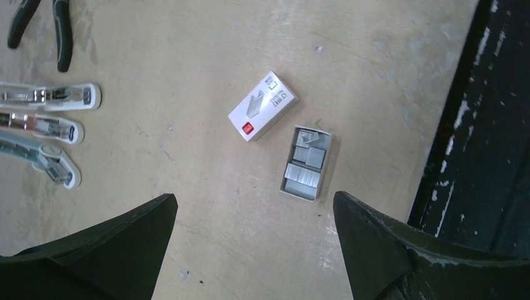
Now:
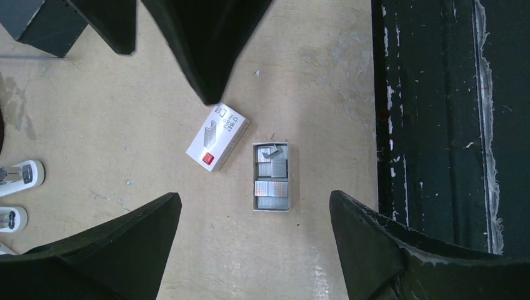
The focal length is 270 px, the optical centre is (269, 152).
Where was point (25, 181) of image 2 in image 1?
[85, 102]
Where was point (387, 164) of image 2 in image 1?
[431, 184]
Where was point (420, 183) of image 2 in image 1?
[462, 216]
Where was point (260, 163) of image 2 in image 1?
[298, 146]
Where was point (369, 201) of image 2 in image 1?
[398, 216]
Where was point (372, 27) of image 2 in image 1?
[471, 23]
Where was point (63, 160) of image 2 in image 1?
[117, 90]
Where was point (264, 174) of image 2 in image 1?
[299, 158]
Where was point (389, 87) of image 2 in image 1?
[465, 102]
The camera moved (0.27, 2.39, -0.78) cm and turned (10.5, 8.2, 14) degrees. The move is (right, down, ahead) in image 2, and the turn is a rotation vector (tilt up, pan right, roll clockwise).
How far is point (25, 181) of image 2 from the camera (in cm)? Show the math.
Match in image 1: (85, 102)
Lens distortion: small
Corrected for the turn = (85, 102) rotated by (-10.5, -8.2, -14) degrees = (21, 205)
Shift in y = 205 - 181 = 24 px
Pixels from centre = 205 - 152 = 53 px
Depth = (focal length * move down - pixels from centre * move ahead) / shift = (270 * 2.39 - 53 * (-0.78)) / 24 = (645.3 - (-41.34)) / 24 = 686.64 / 24 = 28.6 cm
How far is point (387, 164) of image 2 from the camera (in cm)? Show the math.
Match in image 1: (431, 184)
Lens distortion: small
Corrected for the turn = (431, 184) rotated by (-10.5, -8.2, -14) degrees = (394, 197)
Shift in y = 197 - 164 = 33 px
Pixels from centre = 197 - 152 = 45 px
Depth = (focal length * move down - pixels from centre * move ahead) / shift = (270 * 2.39 - 45 * (-0.78)) / 33 = (645.3 - (-35.1)) / 33 = 680.4 / 33 = 20.6 cm
